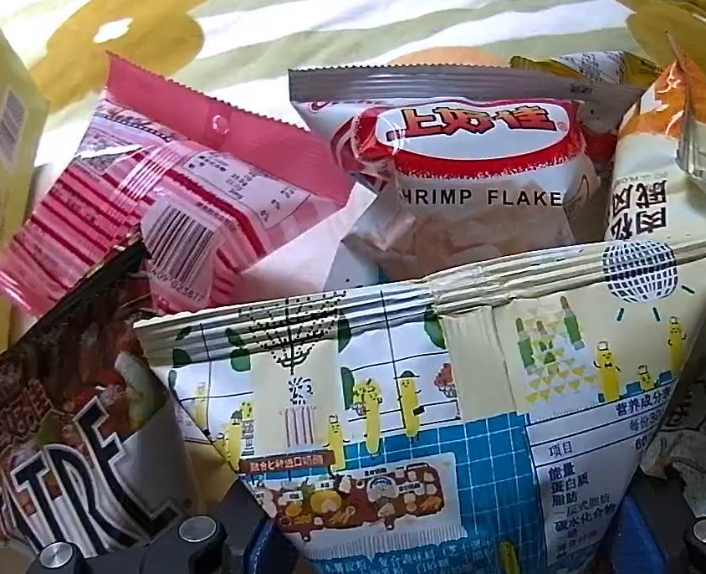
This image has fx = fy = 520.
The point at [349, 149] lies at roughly 14.8cm from the camera.
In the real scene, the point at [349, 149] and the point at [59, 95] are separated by 55.2cm, point to point.
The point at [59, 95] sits 51.9cm from the camera.
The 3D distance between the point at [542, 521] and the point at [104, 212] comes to 15.1cm.
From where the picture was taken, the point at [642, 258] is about 8.0cm away.
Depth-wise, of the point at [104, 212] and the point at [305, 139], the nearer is the point at [104, 212].
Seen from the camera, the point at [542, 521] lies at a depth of 8.0cm.
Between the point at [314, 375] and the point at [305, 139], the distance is 12.2cm.
